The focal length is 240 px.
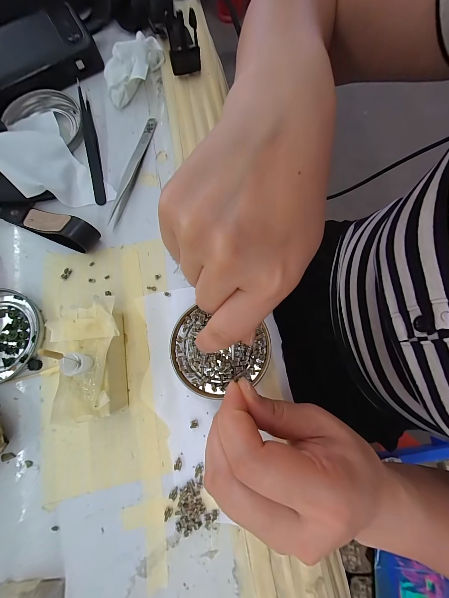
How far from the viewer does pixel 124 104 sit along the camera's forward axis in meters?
0.249

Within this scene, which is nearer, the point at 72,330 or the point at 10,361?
the point at 72,330

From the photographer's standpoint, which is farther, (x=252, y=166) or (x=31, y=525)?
(x=31, y=525)

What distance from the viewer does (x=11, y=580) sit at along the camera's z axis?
171mm

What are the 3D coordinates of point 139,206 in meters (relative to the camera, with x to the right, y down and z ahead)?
(-0.082, -0.089, 0.231)

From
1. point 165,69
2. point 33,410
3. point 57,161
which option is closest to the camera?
point 33,410

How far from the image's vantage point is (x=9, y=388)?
199 mm

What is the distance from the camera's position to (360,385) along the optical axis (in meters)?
0.287

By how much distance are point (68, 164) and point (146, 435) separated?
26.0 centimetres

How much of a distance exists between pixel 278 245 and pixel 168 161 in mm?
201

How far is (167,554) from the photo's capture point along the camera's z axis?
0.571 ft

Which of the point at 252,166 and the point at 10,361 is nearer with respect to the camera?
the point at 252,166

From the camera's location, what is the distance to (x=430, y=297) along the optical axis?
0.562 ft

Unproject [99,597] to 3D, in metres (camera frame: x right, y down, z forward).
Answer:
(-0.089, 0.211, 0.170)

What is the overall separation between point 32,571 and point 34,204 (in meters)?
0.292

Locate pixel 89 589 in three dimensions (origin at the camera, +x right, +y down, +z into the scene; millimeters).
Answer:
(-96, 207, 171)

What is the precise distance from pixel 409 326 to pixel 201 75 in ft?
1.033

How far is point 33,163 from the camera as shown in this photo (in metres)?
0.221

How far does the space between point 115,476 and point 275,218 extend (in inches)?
8.59

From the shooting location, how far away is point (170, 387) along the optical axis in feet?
0.643

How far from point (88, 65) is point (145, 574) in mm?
461

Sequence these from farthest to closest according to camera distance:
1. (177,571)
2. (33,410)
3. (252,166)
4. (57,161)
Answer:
(57,161), (33,410), (177,571), (252,166)

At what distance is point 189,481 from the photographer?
7.19 inches
